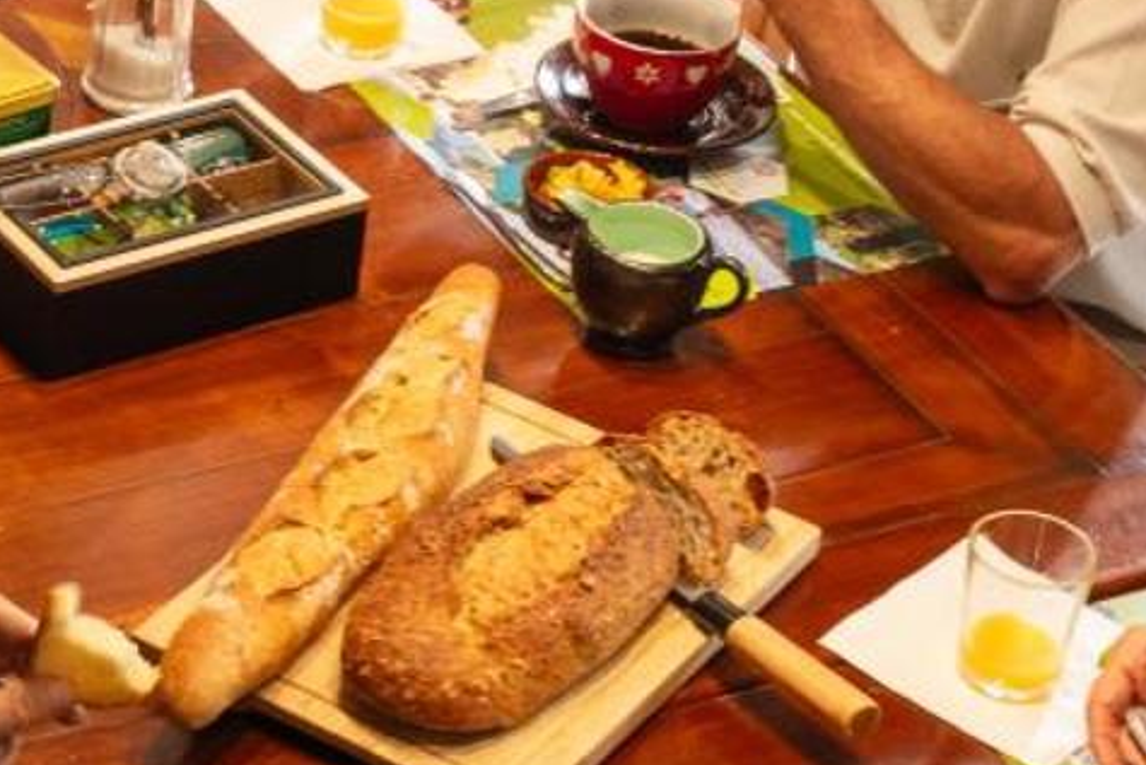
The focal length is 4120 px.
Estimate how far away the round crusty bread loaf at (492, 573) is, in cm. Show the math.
Opposite edges: (363, 722), (658, 475)
Real size ≈ 21.6 cm
Size in pixels = √((658 − 363)² + (722 − 475)²) = 385 px
Distance from the camera = focal length × real size ÷ size in pixels = 4120 × 21.6 ÷ 385 = 231.1 cm
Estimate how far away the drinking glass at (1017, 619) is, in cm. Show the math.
Opposite edges: (1027, 510), (1028, 706)
Real size ≈ 11.2 cm
Size in pixels = √((1028 − 1027)² + (706 − 510)²) = 196 px
Distance from the camera = focal length × real size ÷ size in pixels = 4120 × 11.2 ÷ 196 = 235.4 cm
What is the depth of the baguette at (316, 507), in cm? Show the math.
Opposite edges: (500, 296), (161, 718)
Real size ≈ 31.4 cm
Size in pixels = √((500 − 161)² + (718 − 296)²) = 541 px
Distance from the camera = focal length × real size ÷ size in pixels = 4120 × 31.4 ÷ 541 = 239.1 cm
